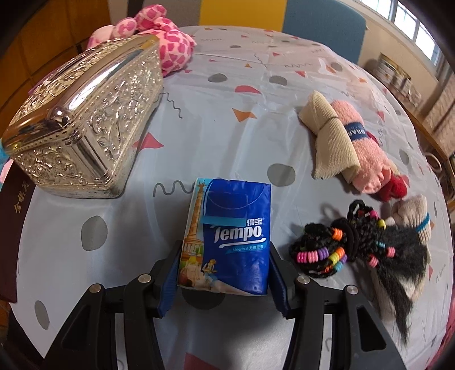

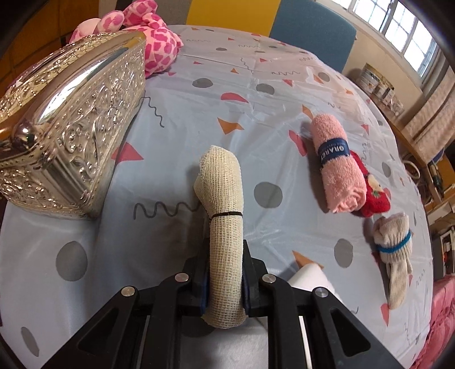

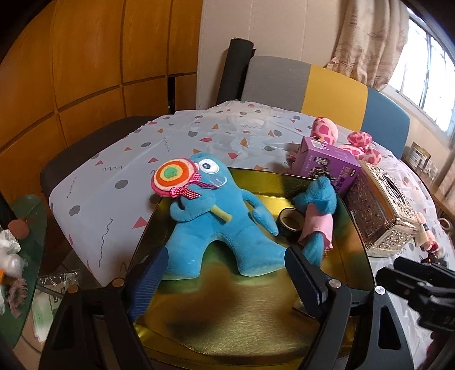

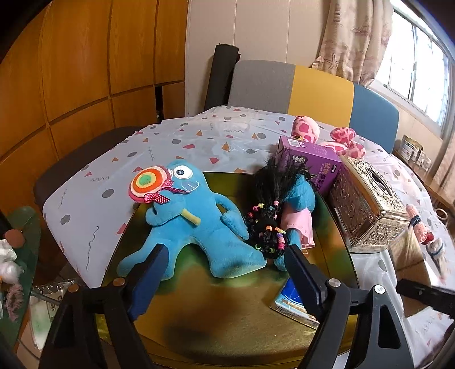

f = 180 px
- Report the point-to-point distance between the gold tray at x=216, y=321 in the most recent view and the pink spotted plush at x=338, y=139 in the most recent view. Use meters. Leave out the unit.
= 0.452
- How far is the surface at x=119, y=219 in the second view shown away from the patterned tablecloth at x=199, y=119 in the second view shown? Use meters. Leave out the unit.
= 0.130
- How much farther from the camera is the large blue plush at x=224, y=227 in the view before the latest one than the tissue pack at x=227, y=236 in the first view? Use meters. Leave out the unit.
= 0.101
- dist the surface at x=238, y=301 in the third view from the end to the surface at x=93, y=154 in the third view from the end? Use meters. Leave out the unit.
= 0.118
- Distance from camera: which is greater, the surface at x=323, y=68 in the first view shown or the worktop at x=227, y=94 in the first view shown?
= surface at x=323, y=68 in the first view shown
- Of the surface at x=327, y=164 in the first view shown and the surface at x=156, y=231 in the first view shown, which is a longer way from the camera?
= surface at x=327, y=164 in the first view shown
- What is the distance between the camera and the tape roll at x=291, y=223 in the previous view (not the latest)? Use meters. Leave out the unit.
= 0.262
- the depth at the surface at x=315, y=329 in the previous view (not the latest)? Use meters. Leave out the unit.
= 0.144
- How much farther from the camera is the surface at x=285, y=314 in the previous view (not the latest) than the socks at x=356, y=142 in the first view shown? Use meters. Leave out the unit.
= 0.033
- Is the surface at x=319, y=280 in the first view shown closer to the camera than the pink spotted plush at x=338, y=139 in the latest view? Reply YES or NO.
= YES
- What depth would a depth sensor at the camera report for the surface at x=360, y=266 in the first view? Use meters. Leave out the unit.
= 0.112
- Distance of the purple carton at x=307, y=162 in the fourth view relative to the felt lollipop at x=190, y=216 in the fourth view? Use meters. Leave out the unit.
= 0.215
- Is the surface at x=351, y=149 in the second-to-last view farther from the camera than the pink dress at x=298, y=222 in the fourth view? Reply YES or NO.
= YES
